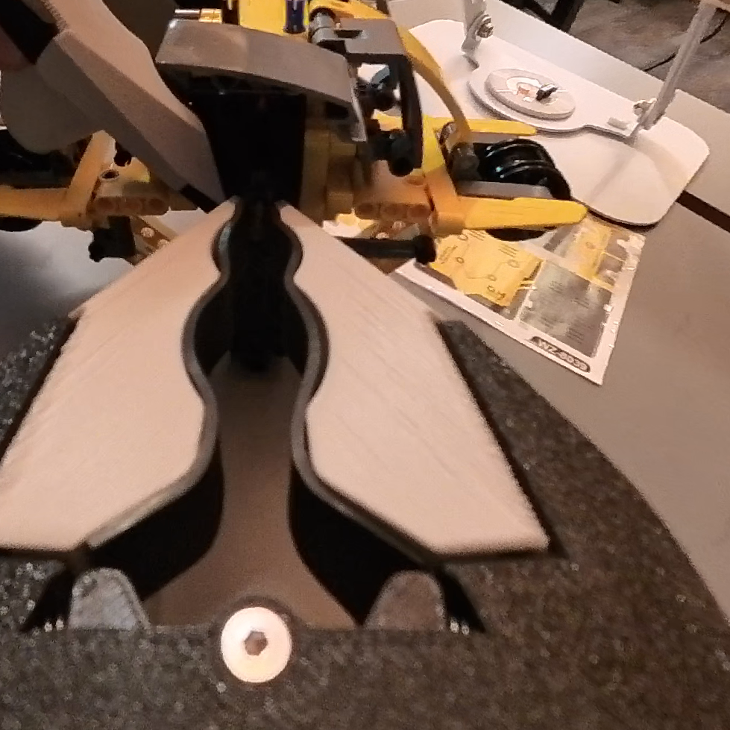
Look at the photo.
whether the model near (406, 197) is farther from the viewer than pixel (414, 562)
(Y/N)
Y
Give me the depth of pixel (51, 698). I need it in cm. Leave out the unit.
5.0
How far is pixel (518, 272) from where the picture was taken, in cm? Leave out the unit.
30.8
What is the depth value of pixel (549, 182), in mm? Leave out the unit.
196
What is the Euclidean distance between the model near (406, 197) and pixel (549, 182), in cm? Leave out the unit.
5.2
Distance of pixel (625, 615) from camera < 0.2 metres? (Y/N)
Y
